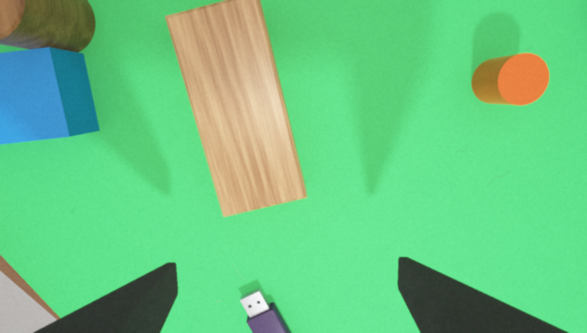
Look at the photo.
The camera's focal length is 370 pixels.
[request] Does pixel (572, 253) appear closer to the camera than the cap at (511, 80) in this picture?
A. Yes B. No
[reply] B
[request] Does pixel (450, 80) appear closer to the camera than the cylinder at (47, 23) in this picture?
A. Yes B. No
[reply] B
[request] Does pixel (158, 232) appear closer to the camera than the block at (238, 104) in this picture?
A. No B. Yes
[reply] A
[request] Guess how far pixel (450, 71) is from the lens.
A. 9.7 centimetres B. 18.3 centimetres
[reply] B
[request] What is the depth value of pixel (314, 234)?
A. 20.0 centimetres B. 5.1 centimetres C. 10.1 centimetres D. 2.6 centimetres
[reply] A
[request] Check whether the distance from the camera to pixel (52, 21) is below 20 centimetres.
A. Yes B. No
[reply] A
